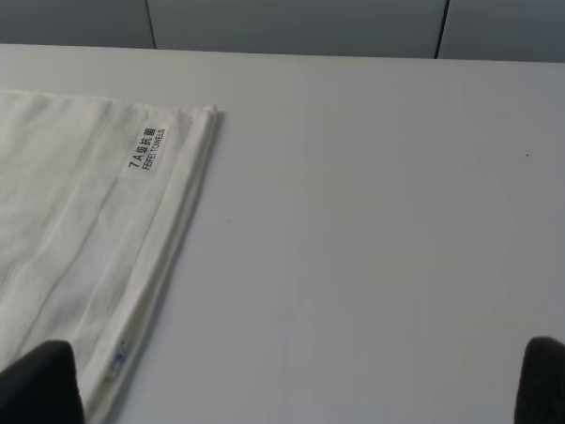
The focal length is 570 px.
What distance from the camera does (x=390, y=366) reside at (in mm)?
399

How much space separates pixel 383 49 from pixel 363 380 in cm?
53.0

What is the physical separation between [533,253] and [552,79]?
10.19 inches

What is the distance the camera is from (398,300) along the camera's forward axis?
43.4 cm

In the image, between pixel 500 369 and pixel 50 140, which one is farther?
pixel 50 140

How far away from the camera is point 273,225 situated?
48.0cm

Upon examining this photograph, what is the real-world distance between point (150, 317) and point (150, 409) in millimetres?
68

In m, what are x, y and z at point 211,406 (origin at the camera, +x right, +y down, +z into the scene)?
(-0.046, 0.128, 0.377)

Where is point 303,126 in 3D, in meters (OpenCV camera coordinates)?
(0.021, -0.085, 0.567)

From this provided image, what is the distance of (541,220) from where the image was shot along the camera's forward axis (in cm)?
49.2

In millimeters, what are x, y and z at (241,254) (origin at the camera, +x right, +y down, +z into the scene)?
(-33, 34, 459)

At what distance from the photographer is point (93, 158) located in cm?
53.2

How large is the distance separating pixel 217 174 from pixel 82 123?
15.5 cm

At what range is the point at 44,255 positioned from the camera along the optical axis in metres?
0.45

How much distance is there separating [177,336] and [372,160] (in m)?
0.24

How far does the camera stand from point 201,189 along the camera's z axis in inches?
19.95

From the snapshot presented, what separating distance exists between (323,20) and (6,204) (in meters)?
0.47

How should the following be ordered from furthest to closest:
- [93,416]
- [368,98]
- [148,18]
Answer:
[148,18] → [368,98] → [93,416]

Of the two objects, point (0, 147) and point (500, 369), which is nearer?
point (500, 369)

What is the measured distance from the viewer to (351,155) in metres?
0.54

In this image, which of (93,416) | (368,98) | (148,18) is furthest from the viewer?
(148,18)

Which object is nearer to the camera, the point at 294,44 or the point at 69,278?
the point at 69,278

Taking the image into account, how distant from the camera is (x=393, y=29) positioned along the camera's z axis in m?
0.77
